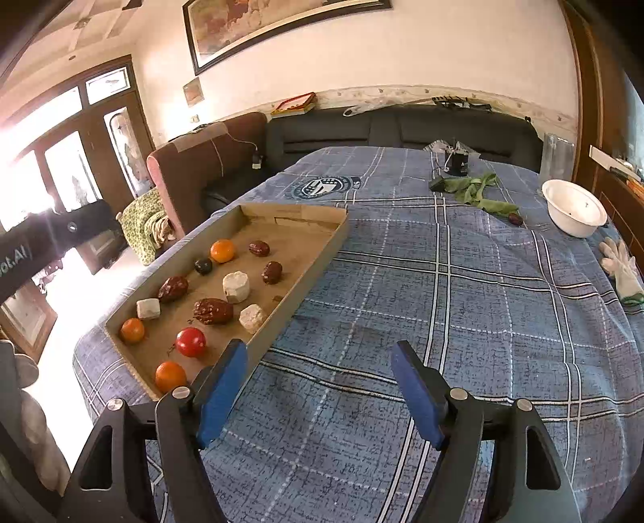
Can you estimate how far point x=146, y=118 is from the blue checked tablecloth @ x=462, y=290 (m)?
3.860 meters

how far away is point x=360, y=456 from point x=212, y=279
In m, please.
0.266 meters

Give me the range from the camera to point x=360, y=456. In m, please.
0.137 meters

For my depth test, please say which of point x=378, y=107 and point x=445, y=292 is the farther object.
point x=378, y=107

